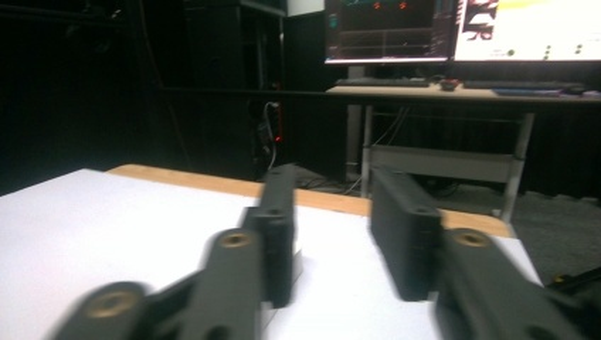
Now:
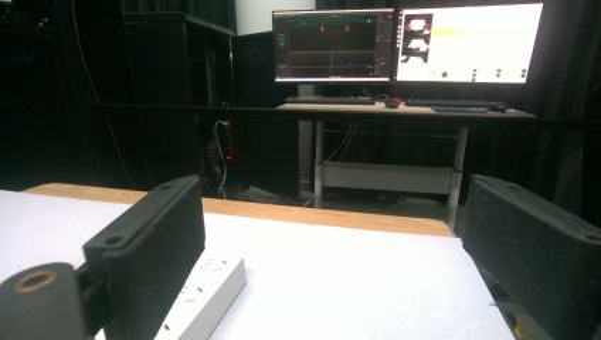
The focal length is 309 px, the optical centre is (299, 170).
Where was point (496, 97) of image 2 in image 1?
[573, 77]
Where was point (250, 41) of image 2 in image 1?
[300, 22]
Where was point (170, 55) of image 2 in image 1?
[225, 40]
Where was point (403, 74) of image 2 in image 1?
[462, 53]
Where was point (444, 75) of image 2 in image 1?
[510, 54]
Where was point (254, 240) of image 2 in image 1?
[308, 228]
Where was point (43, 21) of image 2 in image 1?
[116, 13]
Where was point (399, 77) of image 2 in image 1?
[457, 56]
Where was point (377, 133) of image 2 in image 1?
[430, 116]
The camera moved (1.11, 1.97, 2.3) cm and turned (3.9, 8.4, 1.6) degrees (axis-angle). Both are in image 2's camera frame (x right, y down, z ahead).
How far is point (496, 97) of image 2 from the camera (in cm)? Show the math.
In image 1: (573, 77)
Lens distortion: small
Without the rotation = (573, 77) rotated by (-3.9, -8.4, -1.6) degrees = (495, 102)
Disparity in y = 102 - 97 = 5 px, too small to triangulate
Depth by eye ~ 167.4 cm
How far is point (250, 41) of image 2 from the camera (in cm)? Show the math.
In image 1: (300, 22)
Lens distortion: small
Without the rotation = (300, 22) rotated by (-3.9, -8.4, -1.6) degrees = (251, 46)
Disparity in y = 46 - 41 = 5 px, too small to triangulate
Depth by eye ~ 201.9 cm
